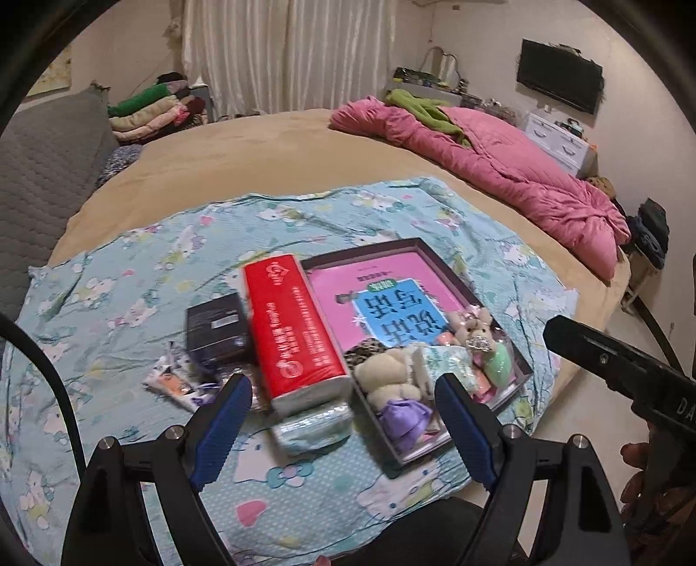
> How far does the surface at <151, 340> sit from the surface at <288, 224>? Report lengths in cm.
~34.0 cm
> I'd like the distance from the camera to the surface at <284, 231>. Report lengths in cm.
~50.0 cm
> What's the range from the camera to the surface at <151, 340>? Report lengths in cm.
~31.7 cm
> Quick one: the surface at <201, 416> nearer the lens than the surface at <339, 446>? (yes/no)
Yes
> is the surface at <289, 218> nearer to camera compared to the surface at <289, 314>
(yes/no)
No
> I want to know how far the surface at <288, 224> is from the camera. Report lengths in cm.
~51.7 cm
